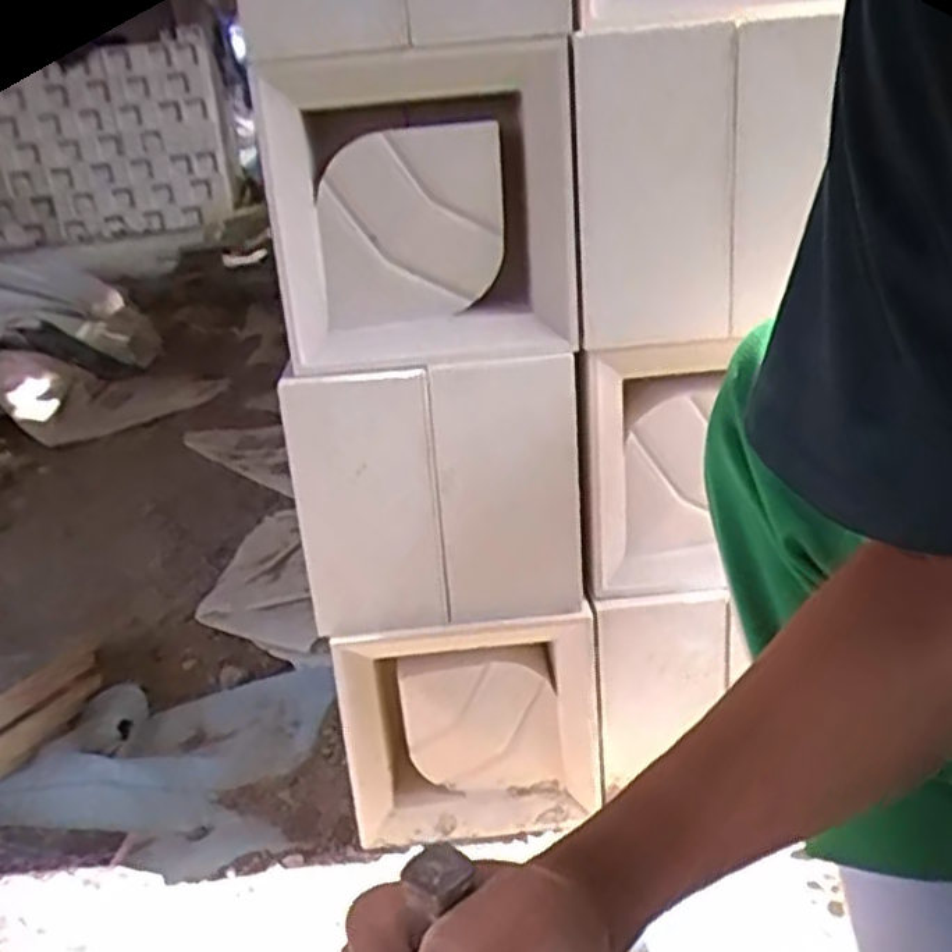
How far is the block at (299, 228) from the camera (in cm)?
65.6
